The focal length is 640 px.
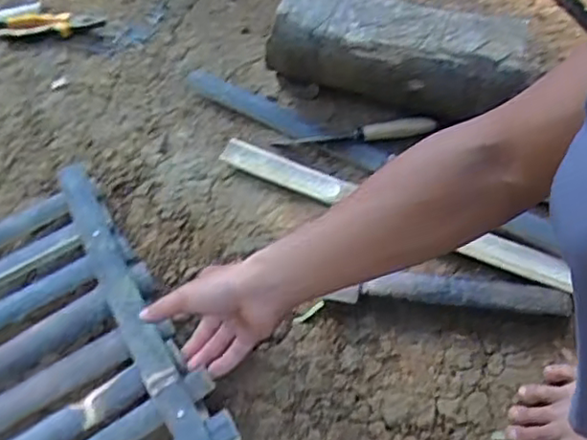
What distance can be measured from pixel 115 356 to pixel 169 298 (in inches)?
4.60

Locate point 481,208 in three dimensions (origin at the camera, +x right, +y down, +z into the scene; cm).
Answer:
(14.6, -0.9, 48.8)

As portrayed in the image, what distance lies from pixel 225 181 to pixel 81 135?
0.23m

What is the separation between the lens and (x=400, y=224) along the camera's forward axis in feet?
1.67

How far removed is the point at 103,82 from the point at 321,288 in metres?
0.52

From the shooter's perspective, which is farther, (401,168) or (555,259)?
(555,259)

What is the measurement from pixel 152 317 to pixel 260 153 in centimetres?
25.8

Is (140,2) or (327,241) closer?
(327,241)

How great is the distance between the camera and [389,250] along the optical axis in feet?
1.73

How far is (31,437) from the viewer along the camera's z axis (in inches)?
24.77

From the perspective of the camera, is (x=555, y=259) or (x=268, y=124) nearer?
(x=555, y=259)

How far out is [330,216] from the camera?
1.761 feet

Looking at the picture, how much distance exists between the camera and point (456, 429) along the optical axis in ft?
2.04

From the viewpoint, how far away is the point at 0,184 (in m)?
0.84

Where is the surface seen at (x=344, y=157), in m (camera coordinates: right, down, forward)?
(0.061, -0.075, 0.762)

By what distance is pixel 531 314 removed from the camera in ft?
2.11

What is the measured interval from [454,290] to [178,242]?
320mm

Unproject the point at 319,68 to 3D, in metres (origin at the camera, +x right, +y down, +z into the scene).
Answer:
(0.030, -0.174, 0.728)

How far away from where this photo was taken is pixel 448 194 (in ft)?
1.59

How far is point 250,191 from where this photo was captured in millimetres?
762

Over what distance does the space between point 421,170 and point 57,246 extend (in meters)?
0.46

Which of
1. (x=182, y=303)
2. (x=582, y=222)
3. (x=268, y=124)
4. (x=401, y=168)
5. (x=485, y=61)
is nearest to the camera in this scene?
(x=582, y=222)

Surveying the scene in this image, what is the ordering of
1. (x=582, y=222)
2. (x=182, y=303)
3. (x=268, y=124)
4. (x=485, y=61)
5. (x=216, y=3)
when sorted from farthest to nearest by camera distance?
(x=216, y=3), (x=268, y=124), (x=485, y=61), (x=182, y=303), (x=582, y=222)
